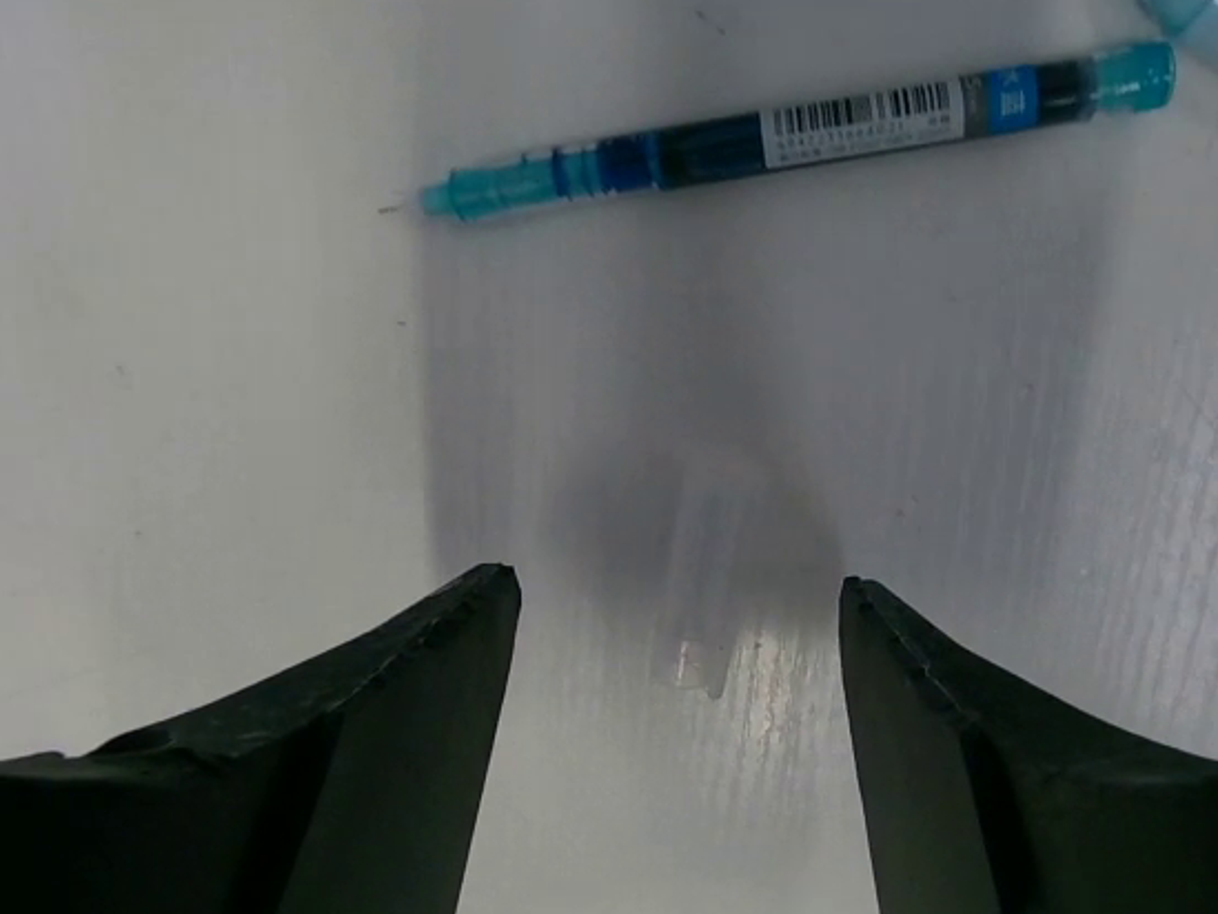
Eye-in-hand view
Question: Can you tell how far the blue pen at pixel (1134, 78) is from the camera? Reply in plain English.
Answer: The camera is 0.12 m from the blue pen at pixel (1134, 78).

Question: How long is the blue pen at pixel (1134, 78), measured along its longest visible side? Reply in plain English.
Answer: around 0.12 m

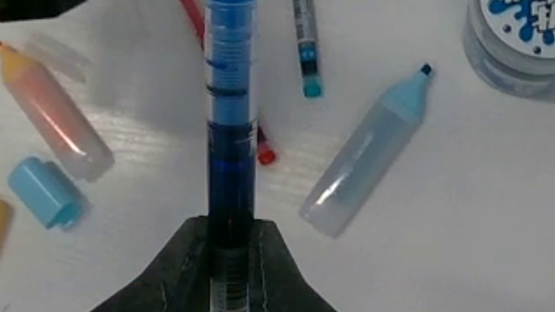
Question: Can you tell how far the pale blue tube at pixel (379, 139) is from the camera? Reply in plain English.
Answer: The camera is 0.35 m from the pale blue tube at pixel (379, 139).

Question: How long is the light-blue eraser at pixel (44, 188), measured along its longest visible side? Reply in plain English.
Answer: around 0.05 m

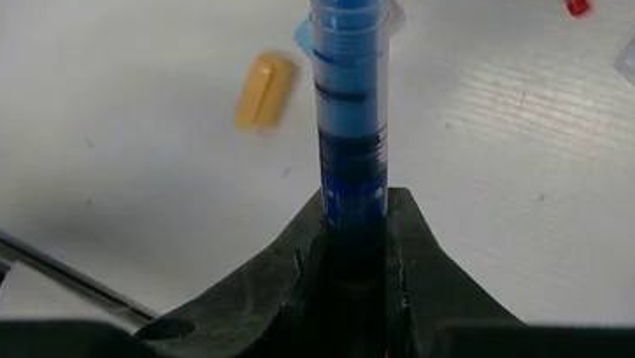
Question: Can you tell how far the orange eraser at pixel (267, 83) is from the camera? Reply in plain English.
Answer: The camera is 0.39 m from the orange eraser at pixel (267, 83).

Question: How long is the orange eraser at pixel (267, 83), measured along its longest visible side? Reply in plain English.
Answer: around 0.04 m

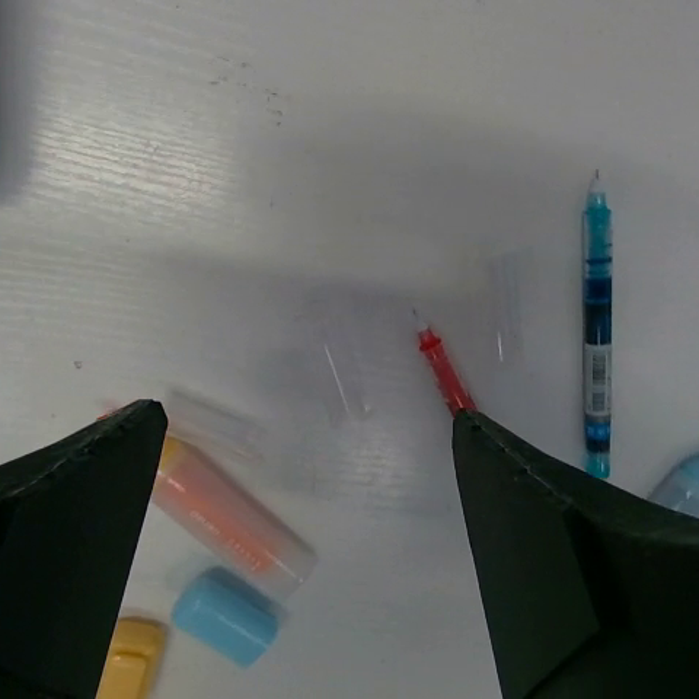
Question: Can you tell how far the orange highlighter at pixel (192, 491) is from the camera? Reply in plain English.
Answer: The camera is 0.21 m from the orange highlighter at pixel (192, 491).

